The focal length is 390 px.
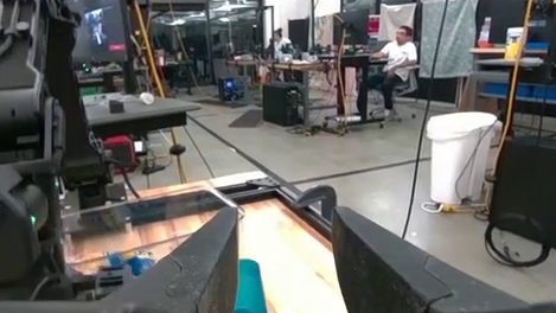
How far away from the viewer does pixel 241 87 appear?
5738 mm

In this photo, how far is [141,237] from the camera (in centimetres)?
66.1

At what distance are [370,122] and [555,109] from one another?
184.5cm

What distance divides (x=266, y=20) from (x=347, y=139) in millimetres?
2424

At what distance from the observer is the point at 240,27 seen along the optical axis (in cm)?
555.5

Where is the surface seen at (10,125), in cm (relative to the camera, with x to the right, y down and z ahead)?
(-21.8, -2.6, 29.4)

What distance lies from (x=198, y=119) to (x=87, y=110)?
4.16 meters

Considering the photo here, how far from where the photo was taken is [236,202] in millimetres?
790

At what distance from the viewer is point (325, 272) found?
556mm

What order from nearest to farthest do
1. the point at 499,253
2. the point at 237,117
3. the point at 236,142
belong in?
the point at 499,253 < the point at 236,142 < the point at 237,117

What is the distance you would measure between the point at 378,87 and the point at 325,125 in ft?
2.63

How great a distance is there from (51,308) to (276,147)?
3.92 m

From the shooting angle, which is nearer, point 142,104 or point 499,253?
point 142,104

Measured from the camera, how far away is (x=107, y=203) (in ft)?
2.36

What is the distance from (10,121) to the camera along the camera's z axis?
11.58 inches

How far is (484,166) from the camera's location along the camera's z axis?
2.52 meters

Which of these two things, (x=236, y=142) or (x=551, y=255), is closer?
(x=551, y=255)

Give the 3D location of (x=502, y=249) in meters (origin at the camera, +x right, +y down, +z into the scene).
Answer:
(1.140, 0.475, 2.024)

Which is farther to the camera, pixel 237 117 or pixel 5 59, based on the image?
pixel 237 117

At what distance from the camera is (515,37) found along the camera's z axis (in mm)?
2597

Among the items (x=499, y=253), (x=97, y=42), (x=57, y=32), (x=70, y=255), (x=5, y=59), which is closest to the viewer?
(x=5, y=59)

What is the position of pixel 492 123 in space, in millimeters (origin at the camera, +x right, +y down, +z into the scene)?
(1315, -201, 2433)

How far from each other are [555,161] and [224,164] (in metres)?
2.37
